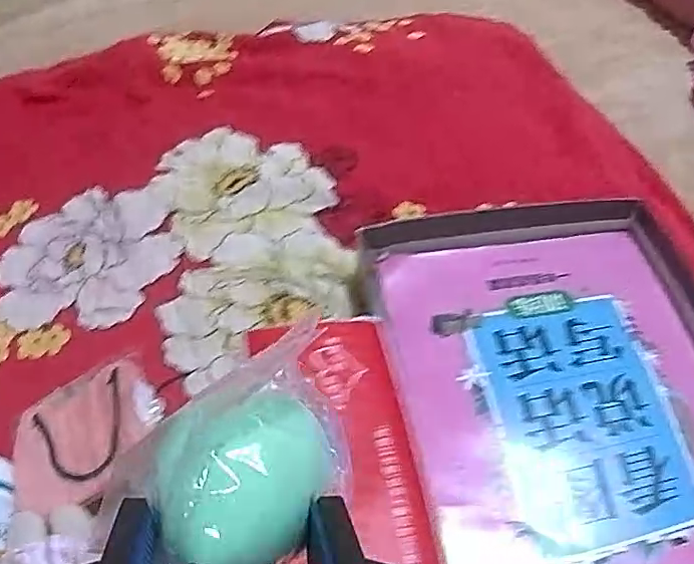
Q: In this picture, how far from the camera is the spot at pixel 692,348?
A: The depth of the spot at pixel 692,348 is 37.2 cm.
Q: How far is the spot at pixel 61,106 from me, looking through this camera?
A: The spot at pixel 61,106 lies at roughly 60.0 cm from the camera.
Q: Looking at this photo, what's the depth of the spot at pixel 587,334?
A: The camera is separated from the spot at pixel 587,334 by 38.3 cm.
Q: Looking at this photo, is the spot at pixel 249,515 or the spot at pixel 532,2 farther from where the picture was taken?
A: Between the spot at pixel 249,515 and the spot at pixel 532,2, the one lying at greater depth is the spot at pixel 532,2.
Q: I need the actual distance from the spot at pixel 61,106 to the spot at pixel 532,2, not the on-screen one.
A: The direct distance between the spot at pixel 61,106 and the spot at pixel 532,2 works out to 65.1 cm.
